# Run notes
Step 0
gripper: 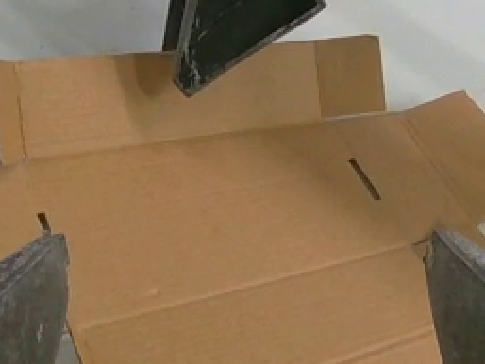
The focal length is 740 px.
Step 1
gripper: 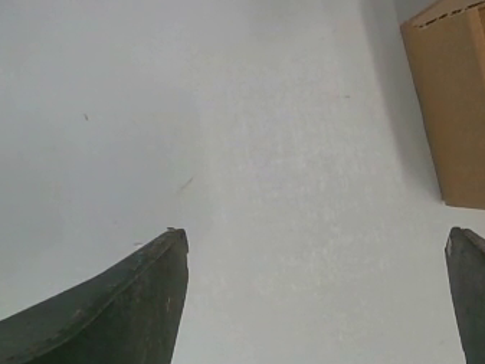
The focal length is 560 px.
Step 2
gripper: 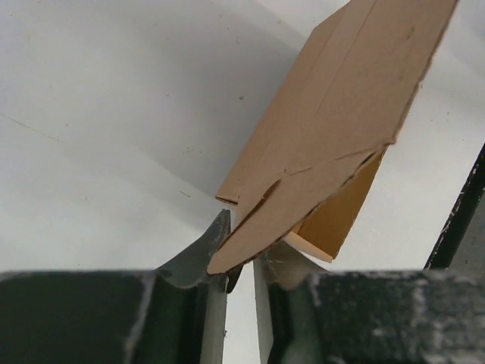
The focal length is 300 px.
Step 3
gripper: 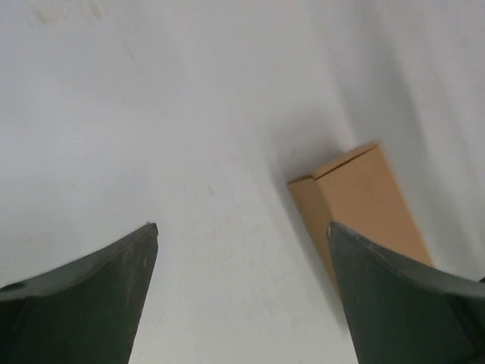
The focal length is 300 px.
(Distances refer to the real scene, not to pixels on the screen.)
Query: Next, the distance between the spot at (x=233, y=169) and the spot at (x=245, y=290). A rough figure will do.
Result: ~116 mm
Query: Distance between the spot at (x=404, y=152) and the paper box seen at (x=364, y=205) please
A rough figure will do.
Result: ~149 mm
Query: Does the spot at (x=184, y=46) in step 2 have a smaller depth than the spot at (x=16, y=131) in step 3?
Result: no
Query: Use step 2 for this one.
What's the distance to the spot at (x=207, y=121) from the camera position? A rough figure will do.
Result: ~276 mm
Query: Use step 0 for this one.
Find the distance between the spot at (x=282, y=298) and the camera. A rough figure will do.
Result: ~329 mm
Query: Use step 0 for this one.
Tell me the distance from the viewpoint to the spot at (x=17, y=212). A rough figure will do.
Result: ~324 mm
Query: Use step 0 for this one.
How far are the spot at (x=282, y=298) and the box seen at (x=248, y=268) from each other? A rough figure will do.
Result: ~21 mm
